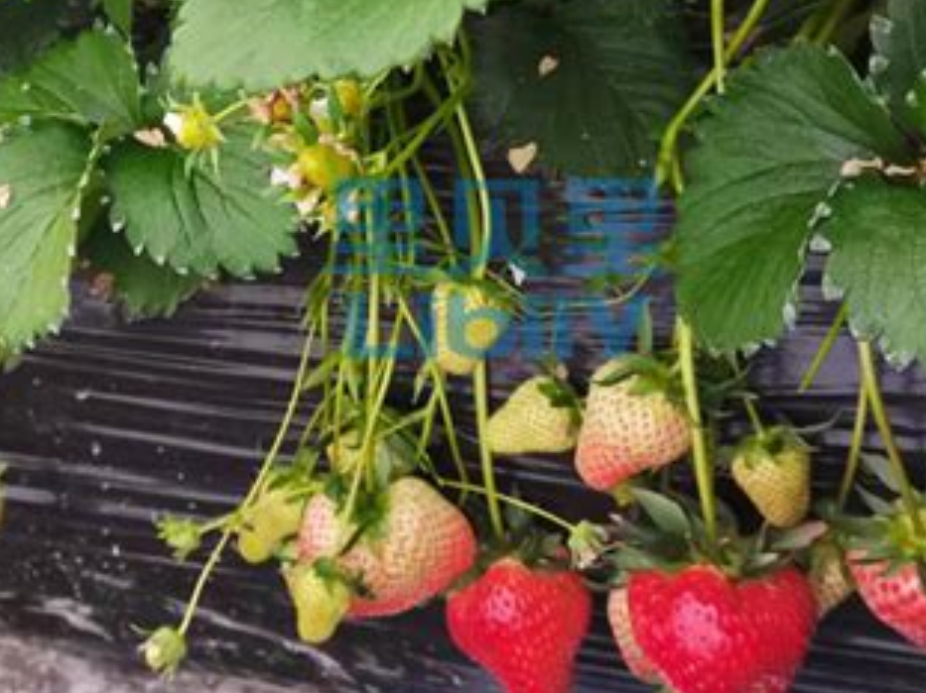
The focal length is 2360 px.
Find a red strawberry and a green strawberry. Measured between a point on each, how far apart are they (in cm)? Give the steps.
Red strawberry: at (725, 643), depth ~ 56.9 cm
Green strawberry: at (775, 474), depth ~ 59.1 cm
Difference in the image plane ~ 4.2 cm
Depth difference = 59.1 - 56.9 = 2.2 cm
Distance = sqrt(difference in the image plane**2 + depth difference**2) = sqrt(4.2**2 + 2.2**2) = 4.7 cm
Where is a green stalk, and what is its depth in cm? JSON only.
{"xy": [719, 75], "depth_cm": 55.4}
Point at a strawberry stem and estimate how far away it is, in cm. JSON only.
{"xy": [254, 489], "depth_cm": 65.4}
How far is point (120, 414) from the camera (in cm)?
73.6
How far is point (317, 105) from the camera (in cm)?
51.8
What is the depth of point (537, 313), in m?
0.65
